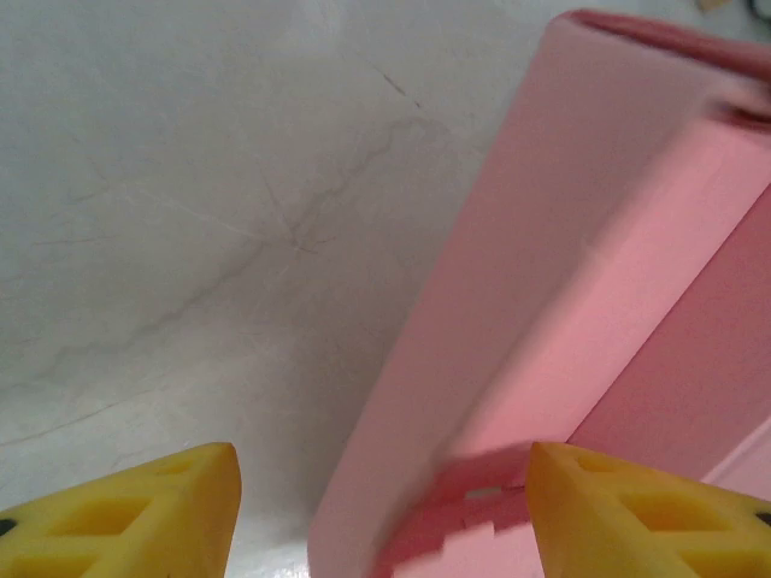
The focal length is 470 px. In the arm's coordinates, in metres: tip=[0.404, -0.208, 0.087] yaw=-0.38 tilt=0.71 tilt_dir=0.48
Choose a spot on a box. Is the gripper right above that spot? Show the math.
Box: at (542, 302)
Going straight down, the gripper lands at: (382, 469)
Gap right in the picture: about 0.008 m
Gap up in the picture: about 0.031 m
Picture right, in the arm's axes = (cos(yaw), sin(yaw)) = (cos(-0.38), sin(-0.38)) = (0.929, -0.371)
Picture up, in the arm's axes = (-sin(yaw), cos(yaw)) = (0.371, 0.929)
Move = gap right * picture right + gap up * picture up = 0.008 * (0.929, -0.371) + 0.031 * (0.371, 0.929) = (0.019, 0.026) m
New position = tip + move = (0.404, -0.208) + (0.019, 0.026) = (0.423, -0.182) m
Length of the move = sqrt(0.019^2 + 0.026^2) = 0.032 m
Lined up (within 0.02 m)? 0.032 >= 0.02, so no
